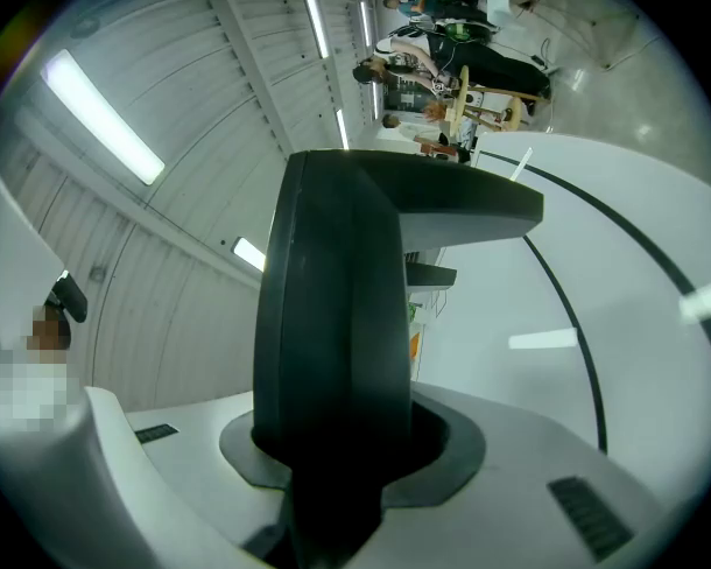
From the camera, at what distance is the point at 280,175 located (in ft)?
7.71

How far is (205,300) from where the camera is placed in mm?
1713

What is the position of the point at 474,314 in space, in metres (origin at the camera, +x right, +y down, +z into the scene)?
(0.203, 0.049, 0.263)

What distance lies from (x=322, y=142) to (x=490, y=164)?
389.5 cm

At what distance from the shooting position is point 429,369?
397 mm

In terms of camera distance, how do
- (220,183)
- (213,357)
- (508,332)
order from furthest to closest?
(213,357) → (220,183) → (508,332)

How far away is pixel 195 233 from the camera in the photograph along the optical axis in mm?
1419

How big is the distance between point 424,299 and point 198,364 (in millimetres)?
2645

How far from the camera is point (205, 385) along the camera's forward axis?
177.0cm

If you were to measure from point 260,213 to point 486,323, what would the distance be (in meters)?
2.74

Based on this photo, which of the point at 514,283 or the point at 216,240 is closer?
the point at 514,283

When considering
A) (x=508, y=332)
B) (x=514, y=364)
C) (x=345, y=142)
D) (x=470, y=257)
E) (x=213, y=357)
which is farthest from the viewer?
(x=345, y=142)

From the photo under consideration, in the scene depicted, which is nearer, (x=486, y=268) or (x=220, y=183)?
(x=486, y=268)

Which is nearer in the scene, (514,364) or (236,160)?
(514,364)

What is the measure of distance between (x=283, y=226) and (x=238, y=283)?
262.5 cm

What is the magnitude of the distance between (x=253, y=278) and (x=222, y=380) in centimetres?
165.0

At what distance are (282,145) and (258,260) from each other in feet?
5.71

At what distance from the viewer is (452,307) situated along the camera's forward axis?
0.38m

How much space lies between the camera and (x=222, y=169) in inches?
57.91

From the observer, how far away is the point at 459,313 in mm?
328

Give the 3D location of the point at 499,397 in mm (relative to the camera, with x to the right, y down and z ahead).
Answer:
(156, 120, 138)

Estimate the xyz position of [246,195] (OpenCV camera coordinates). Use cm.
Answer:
(-138.1, -114.4, 191.6)

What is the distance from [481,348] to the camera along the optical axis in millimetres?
210
